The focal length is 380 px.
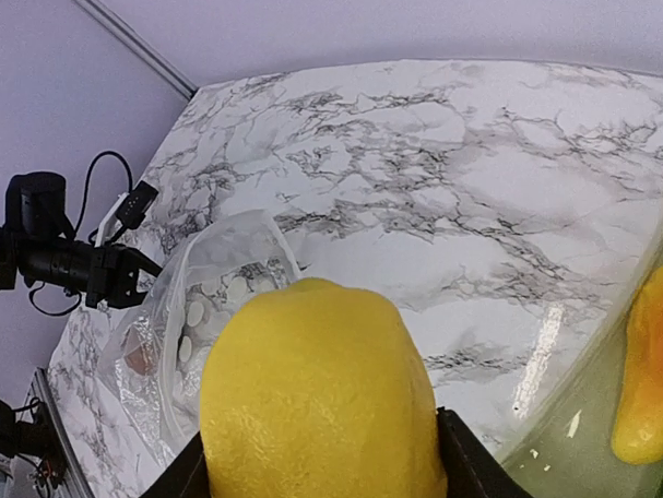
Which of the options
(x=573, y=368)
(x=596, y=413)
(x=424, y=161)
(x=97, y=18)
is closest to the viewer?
(x=596, y=413)

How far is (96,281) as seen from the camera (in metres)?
0.338

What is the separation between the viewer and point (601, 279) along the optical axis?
0.215m

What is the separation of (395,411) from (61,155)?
2.647 feet

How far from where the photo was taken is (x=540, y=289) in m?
0.238

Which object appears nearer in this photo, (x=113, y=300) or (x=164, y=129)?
(x=113, y=300)

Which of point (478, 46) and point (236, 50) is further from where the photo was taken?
point (236, 50)

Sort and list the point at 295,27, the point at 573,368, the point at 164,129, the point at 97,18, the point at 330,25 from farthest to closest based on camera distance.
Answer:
the point at 164,129 > the point at 97,18 > the point at 295,27 > the point at 330,25 > the point at 573,368

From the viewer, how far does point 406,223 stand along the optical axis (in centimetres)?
31.9

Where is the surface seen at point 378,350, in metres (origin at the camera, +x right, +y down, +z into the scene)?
(0.010, 0.021, 0.075)

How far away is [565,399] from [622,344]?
5.1 cm

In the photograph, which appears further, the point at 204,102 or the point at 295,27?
the point at 204,102

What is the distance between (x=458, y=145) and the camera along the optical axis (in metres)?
0.325

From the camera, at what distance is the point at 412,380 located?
0.076m

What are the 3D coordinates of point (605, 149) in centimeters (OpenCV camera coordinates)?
(22.5, -8.1, 24.5)

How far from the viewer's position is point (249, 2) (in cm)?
44.9

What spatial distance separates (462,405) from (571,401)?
75 millimetres

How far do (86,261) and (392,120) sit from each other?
14.39 inches

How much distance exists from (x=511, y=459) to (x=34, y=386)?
2.941 feet

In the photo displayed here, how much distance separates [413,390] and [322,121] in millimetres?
413

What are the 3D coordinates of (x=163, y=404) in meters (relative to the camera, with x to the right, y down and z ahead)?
(-0.125, 0.117, 0.246)

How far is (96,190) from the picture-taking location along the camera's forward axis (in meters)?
0.686

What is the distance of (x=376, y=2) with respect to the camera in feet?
1.209
